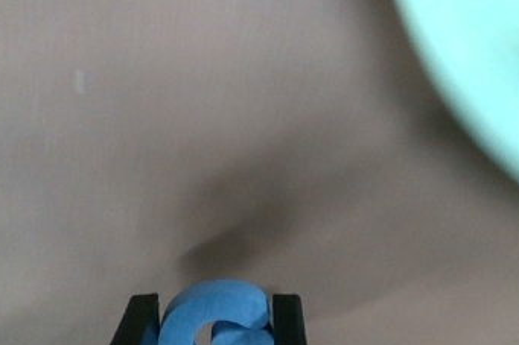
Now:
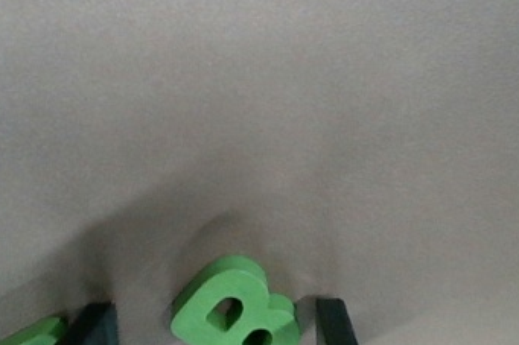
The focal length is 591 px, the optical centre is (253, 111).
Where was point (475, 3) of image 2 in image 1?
[314, 269]
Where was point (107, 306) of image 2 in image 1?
on the gripper
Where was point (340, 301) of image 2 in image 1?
on the gripper
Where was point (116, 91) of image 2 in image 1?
out of view
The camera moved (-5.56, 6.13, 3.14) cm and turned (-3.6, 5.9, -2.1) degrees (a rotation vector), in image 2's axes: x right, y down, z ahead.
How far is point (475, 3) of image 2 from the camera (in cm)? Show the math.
In image 1: (314, 269)
Lens distortion: small
With the camera's turn undone = (314, 269) rotated by (3.6, -5.9, 2.1) degrees = (247, 230)
Shift in x = 247 - 475 = -228 px
Pixels from centre = 247 - 253 = -6 px
Depth = (focal length * move right - pixels from centre * move ahead) / shift = (591 * (-5.56) - (-6) * 3.14) / (-228) = (-3285.96 - (-18.84)) / (-228) = -3267.12 / (-228) = 14.3 cm
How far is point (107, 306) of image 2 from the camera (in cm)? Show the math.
In image 1: it moves with the camera, so can't triangulate
Estimated depth ~ 15.0 cm
